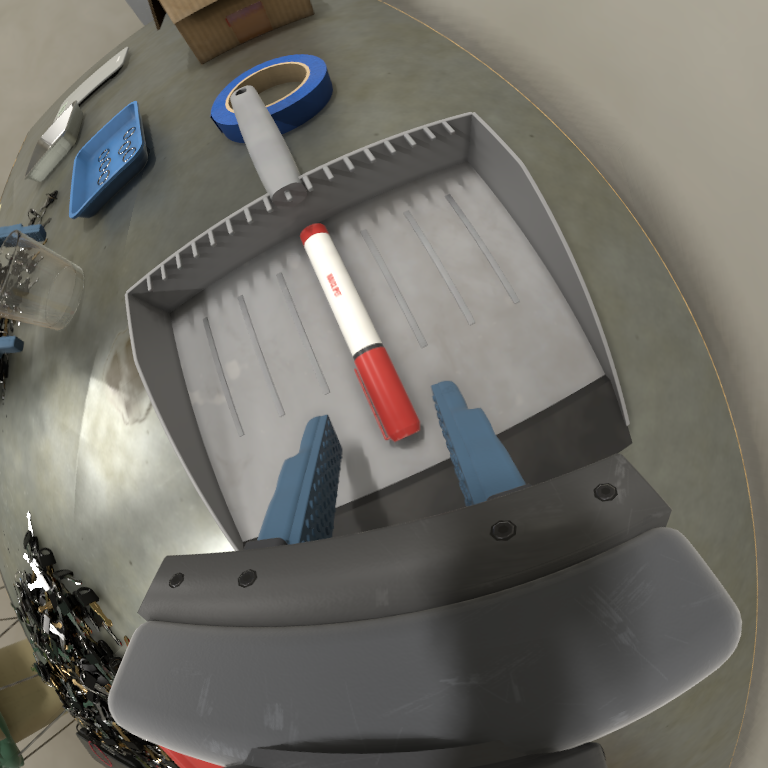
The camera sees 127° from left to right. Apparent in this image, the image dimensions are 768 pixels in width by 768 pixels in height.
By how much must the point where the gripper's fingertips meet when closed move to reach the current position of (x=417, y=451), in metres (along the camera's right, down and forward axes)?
(0.017, 0.021, 0.029)

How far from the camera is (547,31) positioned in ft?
0.50

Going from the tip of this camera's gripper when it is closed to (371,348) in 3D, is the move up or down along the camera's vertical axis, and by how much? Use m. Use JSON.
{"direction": "up", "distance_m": 0.033}

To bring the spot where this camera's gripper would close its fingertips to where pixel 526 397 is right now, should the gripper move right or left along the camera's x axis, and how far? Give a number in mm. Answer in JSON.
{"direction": "right", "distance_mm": 77}

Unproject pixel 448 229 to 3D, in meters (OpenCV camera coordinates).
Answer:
(0.040, -0.095, 0.196)

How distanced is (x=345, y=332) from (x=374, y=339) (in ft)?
0.05

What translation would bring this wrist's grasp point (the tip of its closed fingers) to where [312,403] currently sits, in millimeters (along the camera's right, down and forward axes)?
(-41, -4, 40)

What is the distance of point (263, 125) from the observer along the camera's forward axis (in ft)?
0.54

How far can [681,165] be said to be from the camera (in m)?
0.14

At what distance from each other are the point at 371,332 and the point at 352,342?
0.01 m

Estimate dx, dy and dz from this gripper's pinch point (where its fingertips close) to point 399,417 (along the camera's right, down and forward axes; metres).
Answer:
(0.007, 0.001, 0.015)

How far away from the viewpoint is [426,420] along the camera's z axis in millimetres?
183

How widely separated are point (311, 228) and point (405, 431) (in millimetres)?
130

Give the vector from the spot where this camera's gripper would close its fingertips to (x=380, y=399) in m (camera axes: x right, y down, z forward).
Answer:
(-0.002, -0.008, 0.018)

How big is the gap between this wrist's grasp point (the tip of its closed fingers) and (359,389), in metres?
0.04

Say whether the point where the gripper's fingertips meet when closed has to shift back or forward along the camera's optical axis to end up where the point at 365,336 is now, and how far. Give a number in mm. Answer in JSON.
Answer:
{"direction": "forward", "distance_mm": 24}

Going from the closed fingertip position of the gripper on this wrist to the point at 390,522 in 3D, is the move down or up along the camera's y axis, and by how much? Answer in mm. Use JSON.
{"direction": "down", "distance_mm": 60}

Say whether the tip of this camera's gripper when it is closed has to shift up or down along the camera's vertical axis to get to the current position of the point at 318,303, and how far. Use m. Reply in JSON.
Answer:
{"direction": "up", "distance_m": 0.063}

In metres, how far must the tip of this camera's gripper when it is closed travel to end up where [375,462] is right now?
0.04

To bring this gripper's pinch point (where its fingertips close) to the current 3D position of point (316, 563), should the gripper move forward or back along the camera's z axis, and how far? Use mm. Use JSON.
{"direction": "back", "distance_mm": 93}
